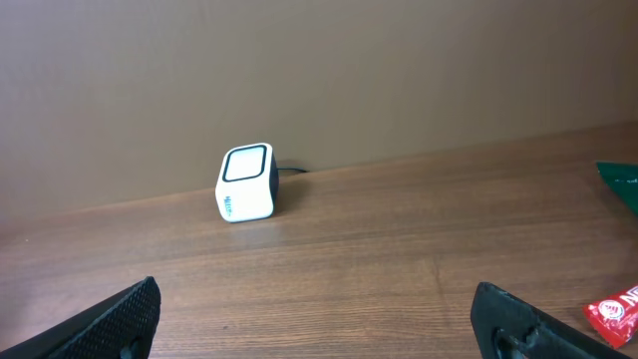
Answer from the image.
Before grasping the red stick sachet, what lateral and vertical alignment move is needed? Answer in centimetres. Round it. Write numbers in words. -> twenty-three centimetres right and thirteen centimetres down
